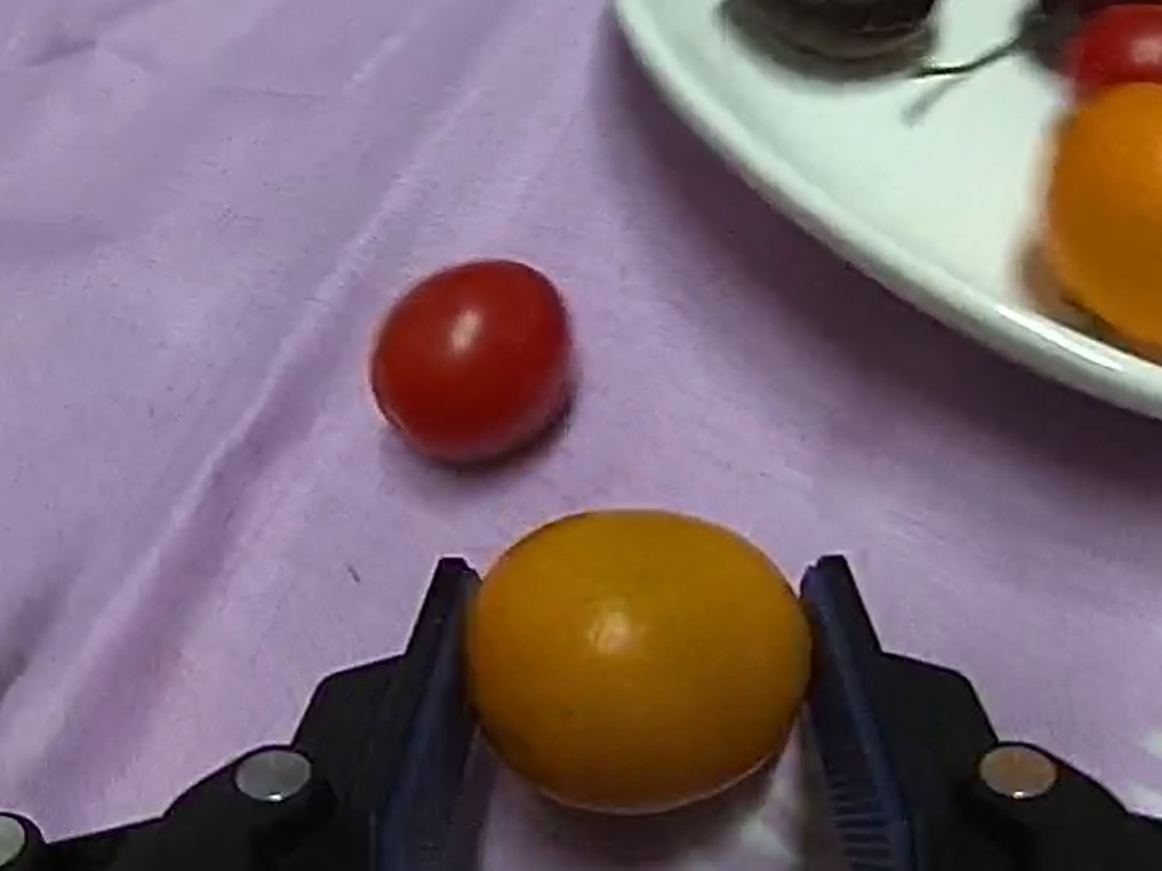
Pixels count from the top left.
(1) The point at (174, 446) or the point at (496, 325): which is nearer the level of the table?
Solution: the point at (174, 446)
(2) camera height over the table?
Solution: 13.6 centimetres
